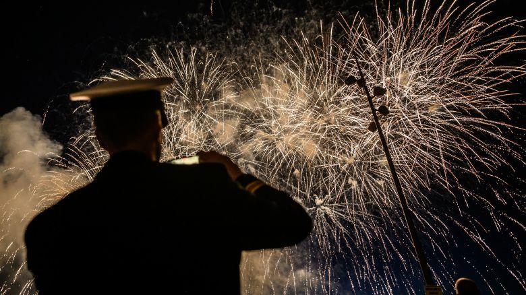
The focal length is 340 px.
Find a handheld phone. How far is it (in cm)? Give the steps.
Position in the image: (185, 161)
Edges: (166, 162), (198, 159)
Span in the image = √((198 - 166)² + (162 - 159)²) = 32 px
Actual span ≈ 9.0 cm
Depth = focal length × actual span / span in the image = 340 × 9.0 / 32 = 95.6 cm
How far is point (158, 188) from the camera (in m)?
0.75
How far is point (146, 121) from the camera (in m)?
0.88
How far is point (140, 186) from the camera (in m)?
0.76
